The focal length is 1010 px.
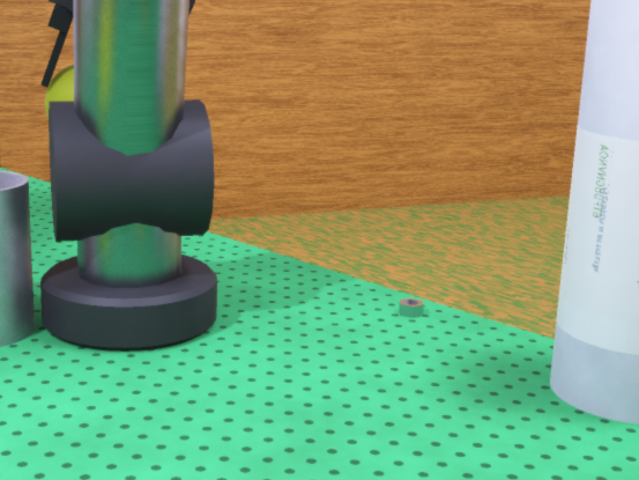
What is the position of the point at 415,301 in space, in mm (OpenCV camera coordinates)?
(68, 44, 720)

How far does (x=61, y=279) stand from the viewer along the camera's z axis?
0.650 m

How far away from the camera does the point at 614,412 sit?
56.1 cm

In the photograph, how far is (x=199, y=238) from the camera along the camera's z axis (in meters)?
0.885

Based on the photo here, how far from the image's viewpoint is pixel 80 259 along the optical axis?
2.130 ft

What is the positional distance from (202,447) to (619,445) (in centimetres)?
21.8

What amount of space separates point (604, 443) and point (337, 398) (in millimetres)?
146

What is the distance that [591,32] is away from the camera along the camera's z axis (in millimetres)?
543

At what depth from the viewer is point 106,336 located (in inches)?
24.43

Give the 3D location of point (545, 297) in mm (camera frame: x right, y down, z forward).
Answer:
(634, 162, 2848)

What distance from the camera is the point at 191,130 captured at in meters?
0.625

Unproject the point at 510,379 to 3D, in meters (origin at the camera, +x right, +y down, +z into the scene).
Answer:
(0.115, 0.084, 0.610)

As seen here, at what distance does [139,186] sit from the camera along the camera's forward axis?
61.2cm

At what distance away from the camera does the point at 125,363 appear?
1.998 ft
